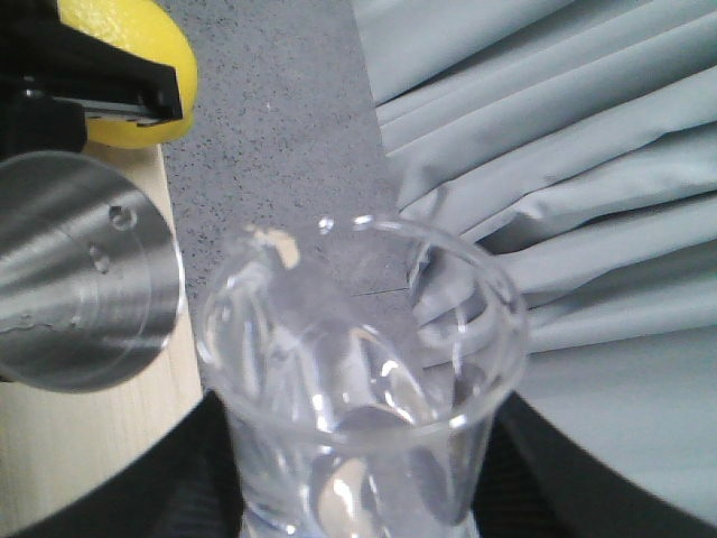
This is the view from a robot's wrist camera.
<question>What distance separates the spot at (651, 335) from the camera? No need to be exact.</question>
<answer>49 cm</answer>
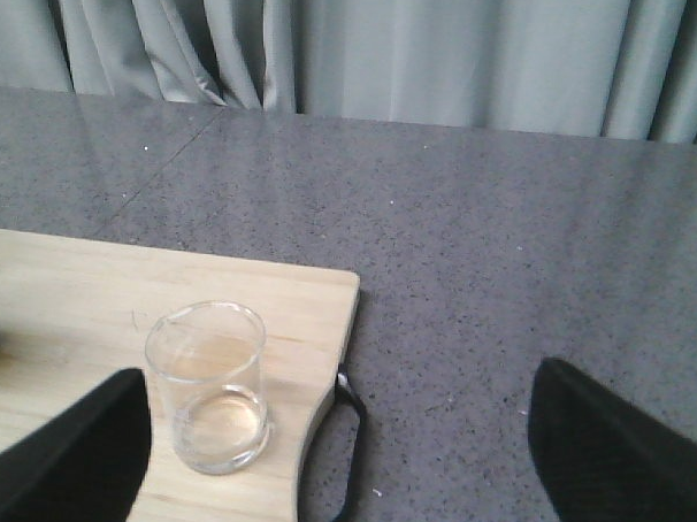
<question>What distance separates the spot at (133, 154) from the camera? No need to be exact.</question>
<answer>56 cm</answer>
